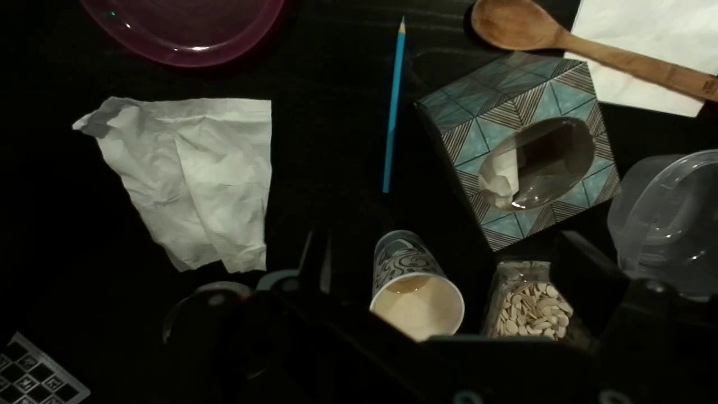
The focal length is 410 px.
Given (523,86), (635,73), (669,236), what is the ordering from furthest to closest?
1. (669,236)
2. (635,73)
3. (523,86)

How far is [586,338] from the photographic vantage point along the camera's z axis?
475 millimetres

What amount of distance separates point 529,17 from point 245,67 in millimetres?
274

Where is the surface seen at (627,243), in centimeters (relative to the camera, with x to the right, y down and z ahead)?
(25.6, 3.9, 39.8)

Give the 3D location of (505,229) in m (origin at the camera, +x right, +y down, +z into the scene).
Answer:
(0.114, 0.021, 0.326)

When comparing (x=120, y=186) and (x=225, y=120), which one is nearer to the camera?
(x=225, y=120)

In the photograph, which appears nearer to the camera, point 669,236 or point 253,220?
point 253,220

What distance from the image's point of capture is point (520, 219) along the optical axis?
323mm

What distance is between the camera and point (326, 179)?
441 mm

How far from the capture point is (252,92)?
0.40 metres

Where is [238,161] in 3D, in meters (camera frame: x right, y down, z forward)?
(-0.127, -0.043, 0.422)

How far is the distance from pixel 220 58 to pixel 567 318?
18.71 inches

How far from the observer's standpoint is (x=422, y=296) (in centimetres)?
42.8

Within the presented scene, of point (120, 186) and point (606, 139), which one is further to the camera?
point (120, 186)

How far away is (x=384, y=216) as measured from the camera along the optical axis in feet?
1.51

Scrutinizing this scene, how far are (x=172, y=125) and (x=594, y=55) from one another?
41.9cm

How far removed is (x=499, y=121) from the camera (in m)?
0.29

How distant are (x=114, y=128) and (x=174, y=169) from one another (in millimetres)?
64

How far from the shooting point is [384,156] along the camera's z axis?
43.4 centimetres

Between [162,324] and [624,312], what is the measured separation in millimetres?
523

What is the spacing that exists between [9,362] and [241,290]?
30.9 centimetres

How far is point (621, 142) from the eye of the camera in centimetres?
44.5

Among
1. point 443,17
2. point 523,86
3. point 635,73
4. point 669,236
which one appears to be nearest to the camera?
point 523,86
